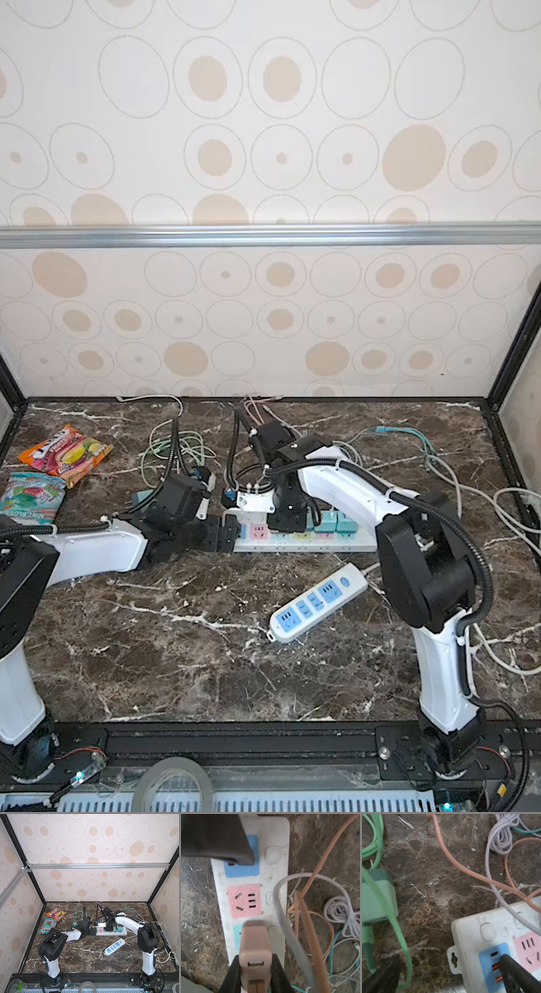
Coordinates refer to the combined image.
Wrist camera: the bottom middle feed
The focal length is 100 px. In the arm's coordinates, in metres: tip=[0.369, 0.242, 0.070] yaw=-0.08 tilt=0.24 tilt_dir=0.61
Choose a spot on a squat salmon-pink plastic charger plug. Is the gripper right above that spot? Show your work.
Squat salmon-pink plastic charger plug: at (254, 942)
Spot straight below the gripper: (254, 960)
Gap right in the image ≈ -0.001 m
Gap up in the image ≈ 0.022 m
Image right, in the arm's axes = (cos(yaw), sin(yaw)) = (cos(-0.08), sin(-0.08)) = (0.997, -0.080)
Image up, in the arm's axes = (-sin(yaw), cos(yaw)) = (0.080, 0.997)
Move = gap right × image right + gap up × image up = -0.001 × (0.997, -0.080) + 0.022 × (0.080, 0.997) = (0.001, 0.022) m
New position = tip + move = (0.369, 0.242) + (0.001, 0.022) = (0.370, 0.264) m
Distance to move = √(0.001² + 0.022²) = 0.022 m
Lined up (within 0.02 m)? 0.022 ≥ 0.02, so no
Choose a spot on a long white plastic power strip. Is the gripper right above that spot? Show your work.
Long white plastic power strip: at (275, 879)
Spot straight below the gripper: (254, 960)
Gap right in the image ≈ 0.029 m
Gap up in the image ≈ 0.067 m
Image right, in the arm's axes = (cos(yaw), sin(yaw)) = (cos(-0.08), sin(-0.08)) = (0.997, -0.080)
Image up, in the arm's axes = (-sin(yaw), cos(yaw)) = (0.080, 0.997)
Move = gap right × image right + gap up × image up = 0.029 × (0.997, -0.080) + 0.067 × (0.080, 0.997) = (0.034, 0.064) m
New position = tip + move = (0.369, 0.242) + (0.034, 0.064) = (0.403, 0.306) m
Distance to move = √(0.034² + 0.064²) = 0.072 m
Lined up (within 0.02 m)? 0.072 ≥ 0.02, so no
